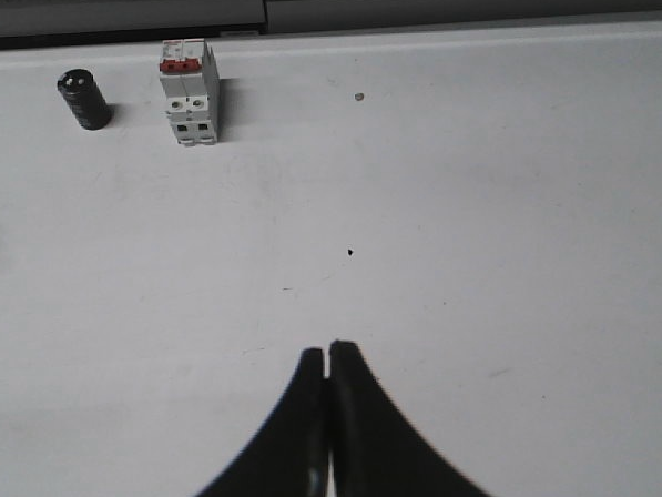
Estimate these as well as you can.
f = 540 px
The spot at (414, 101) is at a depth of 0.51 m.
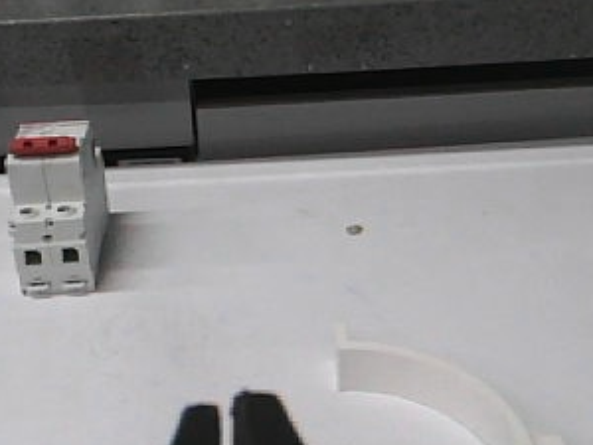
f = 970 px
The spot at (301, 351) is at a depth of 0.42 m.
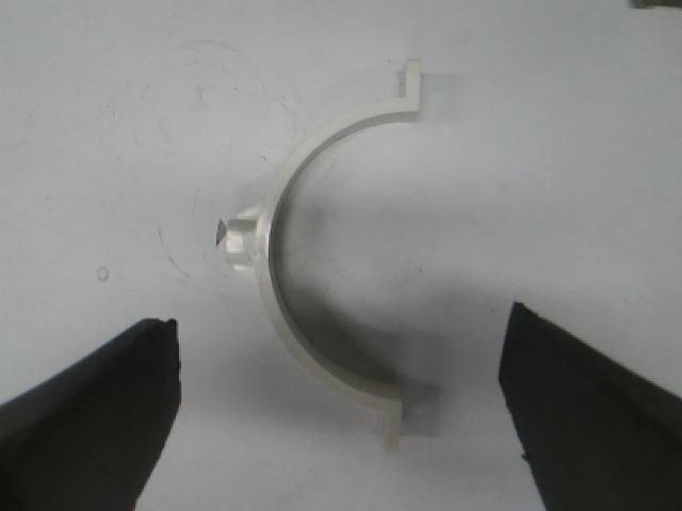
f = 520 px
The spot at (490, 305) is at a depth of 0.23 m.
